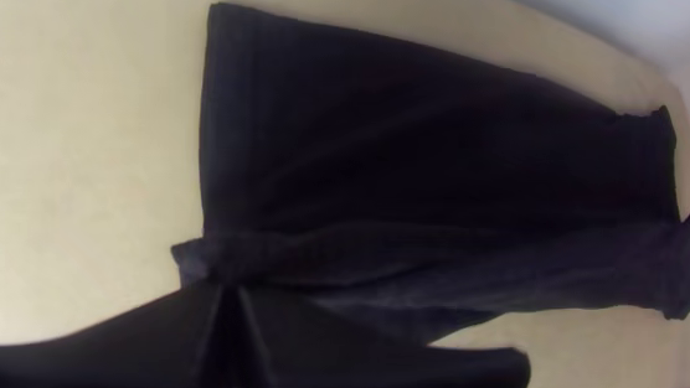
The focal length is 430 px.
1. Figure out whether pixel [42, 70] or pixel [371, 62] is nearer the camera.
A) pixel [42, 70]
B) pixel [371, 62]
A
2. In terms of depth, which comes first from the camera: pixel [152, 78] or pixel [540, 68]?
A) pixel [540, 68]
B) pixel [152, 78]
B
3. Depth estimate for pixel [329, 61], please.
A) 26 cm
B) 12 cm
C) 5 cm
A
4. What's the depth of pixel [42, 88] in this frame?
A) 19 cm
B) 11 cm
A
